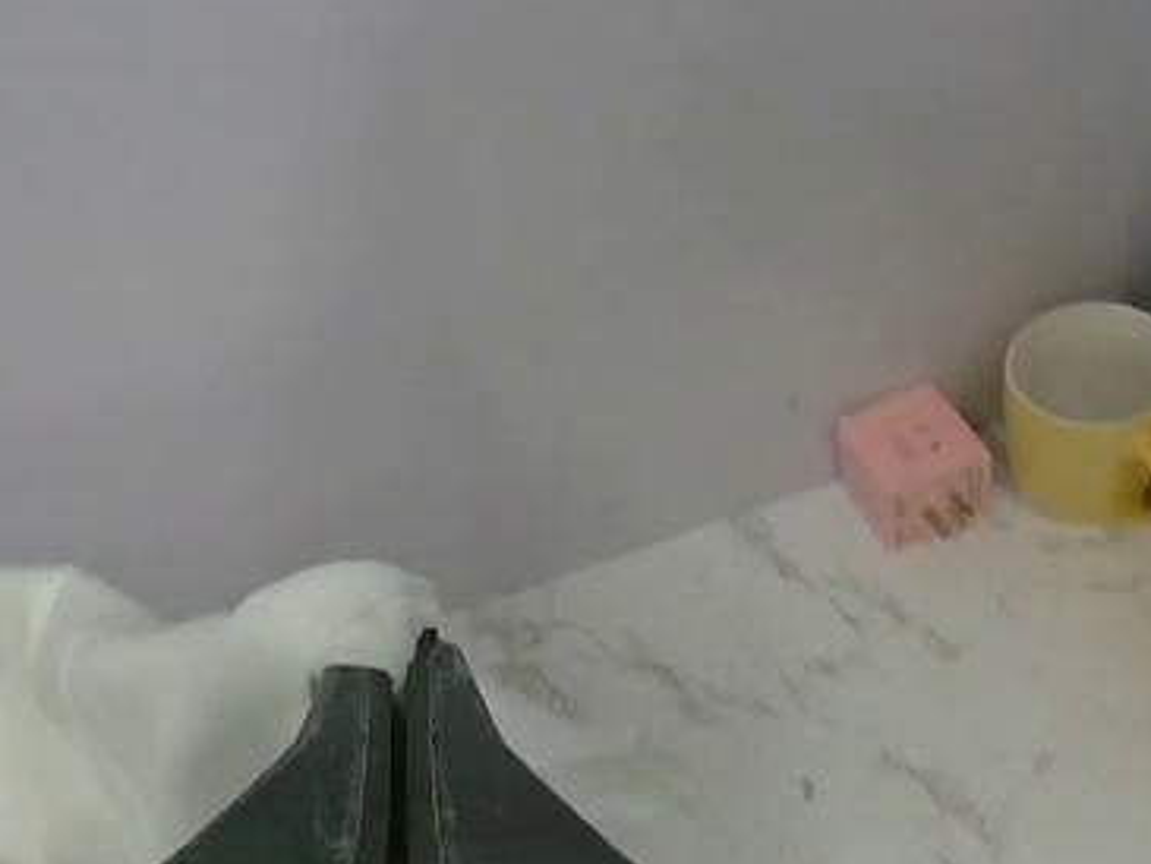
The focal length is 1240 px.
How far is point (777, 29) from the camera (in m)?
0.50
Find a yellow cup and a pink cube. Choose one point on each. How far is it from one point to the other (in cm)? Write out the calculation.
Yellow cup: at (1095, 367), depth ≈ 62.7 cm
Pink cube: at (912, 458), depth ≈ 65.6 cm
Offset across the image ≈ 9.5 cm
Depth offset = 65.6 - 62.7 = 2.9 cm
Total distance = √(offset across the image² + depth offset²) = √(9.5² + 2.9²) = 9.9 cm
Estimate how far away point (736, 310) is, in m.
0.61
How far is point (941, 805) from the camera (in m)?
0.60
